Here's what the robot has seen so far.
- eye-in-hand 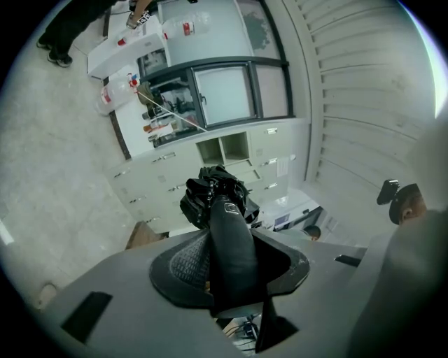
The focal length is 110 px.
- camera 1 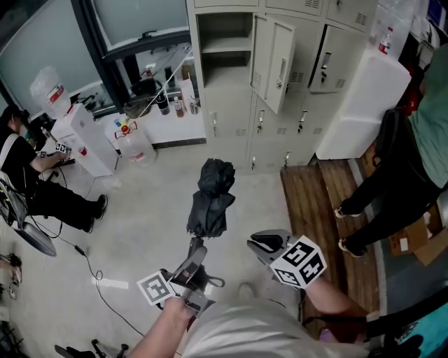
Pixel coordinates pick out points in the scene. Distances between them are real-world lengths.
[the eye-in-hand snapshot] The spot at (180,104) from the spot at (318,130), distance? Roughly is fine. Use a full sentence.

The Euclidean distance from the spot at (180,104) to the spot at (318,130) measures 2.1 m.

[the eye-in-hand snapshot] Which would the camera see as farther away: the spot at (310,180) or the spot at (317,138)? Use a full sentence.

For the spot at (310,180) versus the spot at (317,138), the deeper object is the spot at (310,180).

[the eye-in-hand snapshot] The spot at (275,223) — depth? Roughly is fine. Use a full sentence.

Along the camera's viewing axis, the spot at (275,223) is 2.2 m out.

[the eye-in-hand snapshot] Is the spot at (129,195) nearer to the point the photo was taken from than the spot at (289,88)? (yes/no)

yes

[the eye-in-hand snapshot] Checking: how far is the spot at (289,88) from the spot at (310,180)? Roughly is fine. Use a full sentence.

A straight line from the spot at (289,88) to the spot at (310,180) would be 1.7 m long.

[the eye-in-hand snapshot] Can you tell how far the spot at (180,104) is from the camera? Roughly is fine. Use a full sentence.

The camera's distance to the spot at (180,104) comes out to 1.2 m.

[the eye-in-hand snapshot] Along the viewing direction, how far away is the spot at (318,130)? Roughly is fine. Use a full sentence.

The camera is separated from the spot at (318,130) by 1.3 m.

